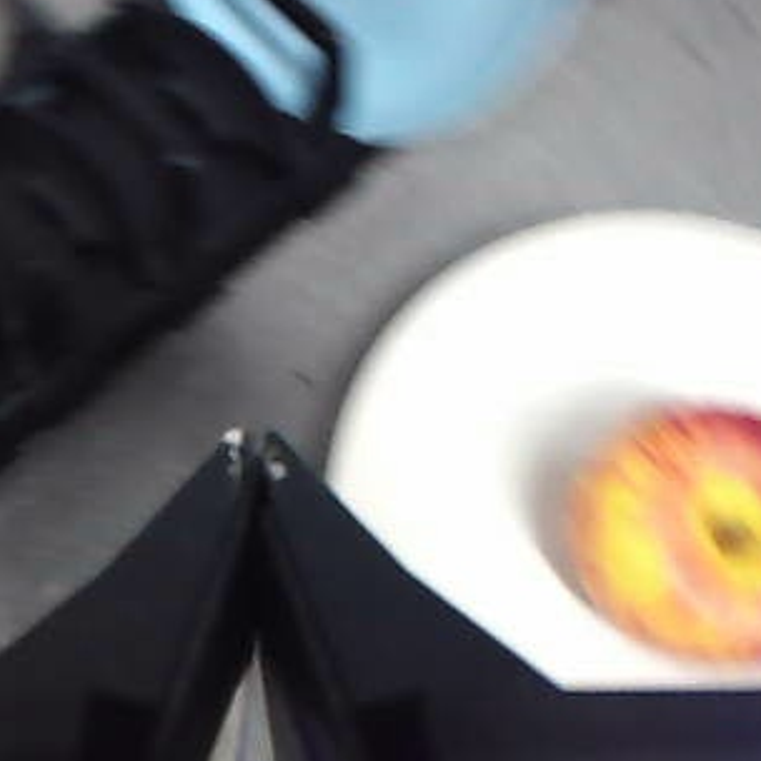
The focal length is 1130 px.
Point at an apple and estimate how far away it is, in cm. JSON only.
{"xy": [717, 526], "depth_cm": 29.0}
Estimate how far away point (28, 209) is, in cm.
40.4
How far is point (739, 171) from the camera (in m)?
0.403
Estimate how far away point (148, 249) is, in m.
0.384
